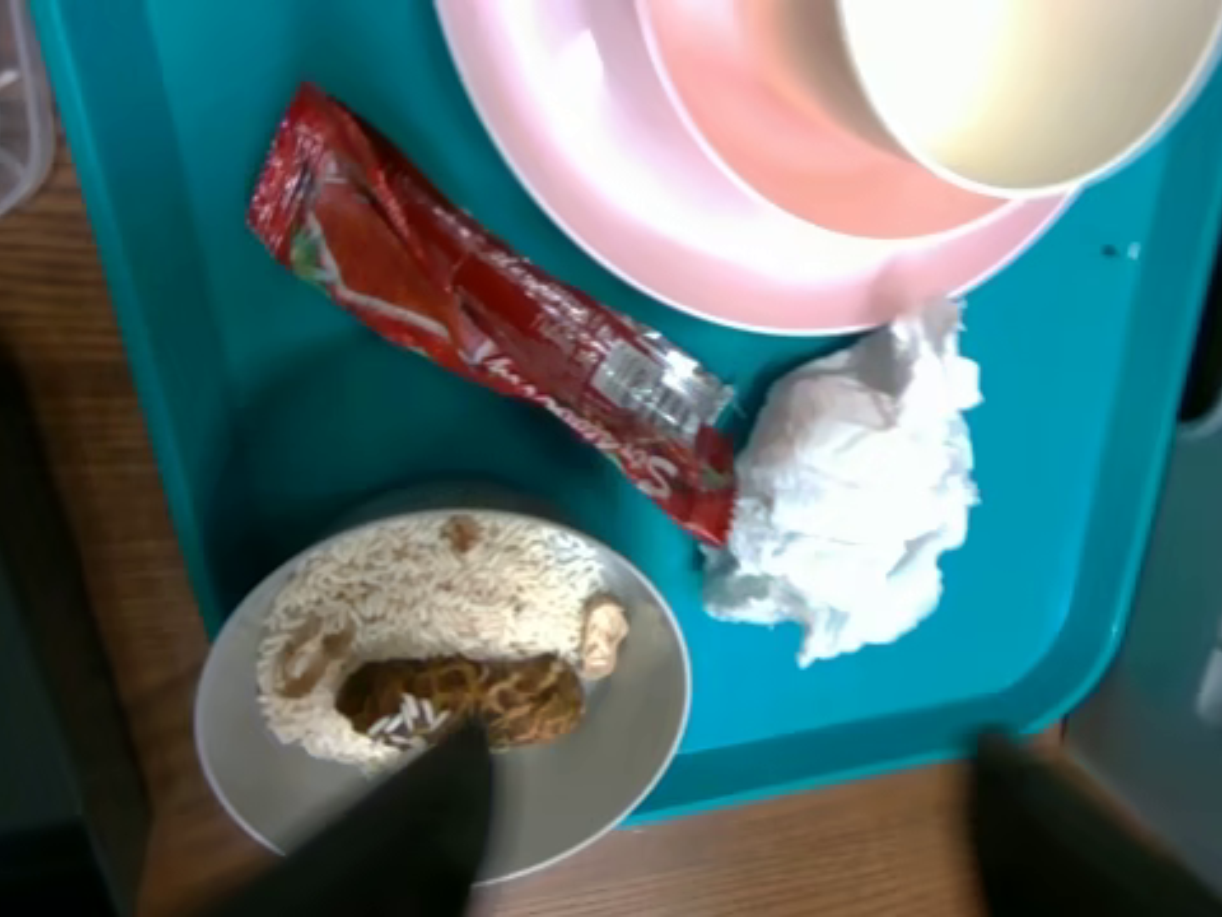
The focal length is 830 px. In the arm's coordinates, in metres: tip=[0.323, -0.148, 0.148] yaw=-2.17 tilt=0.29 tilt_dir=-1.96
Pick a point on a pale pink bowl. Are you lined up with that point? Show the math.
Pale pink bowl: pixel (843, 182)
Going straight down, the gripper lands at: (604, 446)
Gap right in the picture ≈ 0.057 m
Gap up in the picture ≈ 0.055 m
Picture right, in the arm's axes = (cos(yaw), sin(yaw)) = (cos(-2.17), sin(-2.17)) = (-0.564, -0.826)
Picture up, in the arm's axes = (-sin(yaw), cos(yaw)) = (0.826, -0.564)
Move = gap right * picture right + gap up * picture up = 0.057 * (-0.564, -0.826) + 0.055 * (0.826, -0.564) = (0.013, -0.078) m
New position = tip + move = (0.323, -0.148) + (0.013, -0.078) = (0.336, -0.226) m
Distance to move = sqrt(0.013^2 + (-0.078)^2) = 0.079 m
Lined up (within 0.02 m)? 0.079 >= 0.02, so no
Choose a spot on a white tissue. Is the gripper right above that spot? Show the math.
White tissue: pixel (854, 459)
Going straight down, the gripper lands at: (604, 446)
Gap right in the picture ≈ 0.063 m
Gap up in the picture ≈ -0.013 m
Picture right, in the arm's axes = (cos(yaw), sin(yaw)) = (cos(-2.17), sin(-2.17)) = (-0.564, -0.826)
Picture up, in the arm's axes = (-sin(yaw), cos(yaw)) = (0.826, -0.564)
Move = gap right * picture right + gap up * picture up = 0.063 * (-0.564, -0.826) + (-0.013) * (0.826, -0.564) = (-0.046, -0.045) m
New position = tip + move = (0.323, -0.148) + (-0.046, -0.045) = (0.277, -0.193) m
Distance to move = sqrt((-0.046)^2 + (-0.045)^2) = 0.064 m
Lined up (within 0.02 m)? 0.064 >= 0.02, so no
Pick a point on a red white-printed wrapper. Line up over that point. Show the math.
Red white-printed wrapper: pixel (352, 217)
Going straight down, the gripper lands at: (604, 446)
Gap right in the picture ≈ -0.050 m
Gap up in the picture ≈ 0.046 m
Picture right, in the arm's axes = (cos(yaw), sin(yaw)) = (cos(-2.17), sin(-2.17)) = (-0.564, -0.826)
Picture up, in the arm's axes = (-sin(yaw), cos(yaw)) = (0.826, -0.564)
Move = gap right * picture right + gap up * picture up = -0.050 * (-0.564, -0.826) + 0.046 * (0.826, -0.564) = (0.066, 0.015) m
New position = tip + move = (0.323, -0.148) + (0.066, 0.015) = (0.389, -0.133) m
Distance to move = sqrt(0.066^2 + 0.015^2) = 0.068 m
Lined up before moving (within 0.02 m)? 0.068 >= 0.02, so no
